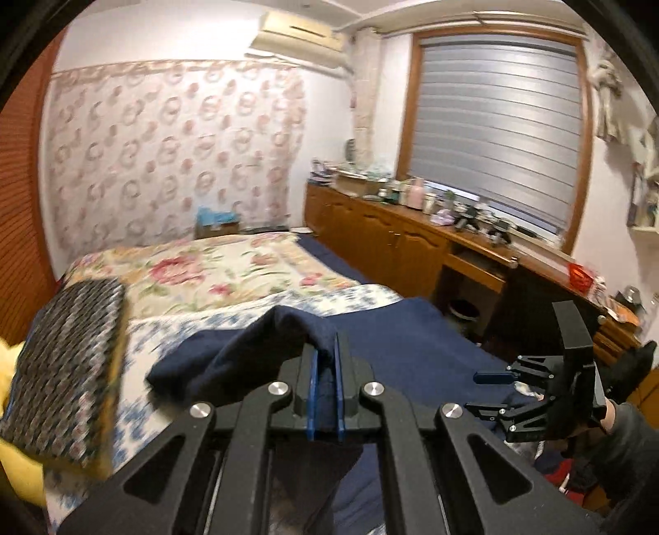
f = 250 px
Query: Answer this for the image: the spot at (376, 142) closer to the camera than the spot at (342, 306)? (yes/no)
Result: no
Query: Would you say the spot at (370, 200) or the spot at (342, 350) is farther from the camera? Tell me briefly.
Result: The spot at (370, 200) is further away.
Query: Depth of the spot at (347, 260) minus depth of the spot at (424, 272)? Tell me briefly.
Result: 0.59 metres behind.
Query: distance camera the spot at (149, 185)
Tell me briefly.
Result: About 1.51 metres from the camera.
Query: If I drew a straight line from the spot at (342, 350) to the spot at (342, 306), how long would it be? Tell me briefly.
Result: ~0.39 metres
